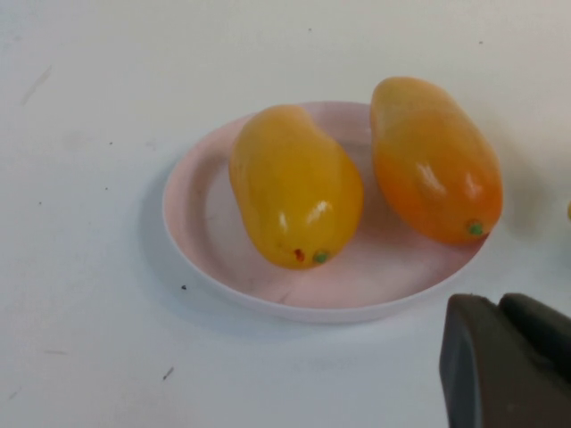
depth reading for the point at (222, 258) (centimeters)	29
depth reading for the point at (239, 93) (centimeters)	43
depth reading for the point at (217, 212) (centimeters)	32
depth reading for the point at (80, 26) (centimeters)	54
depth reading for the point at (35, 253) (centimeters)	31
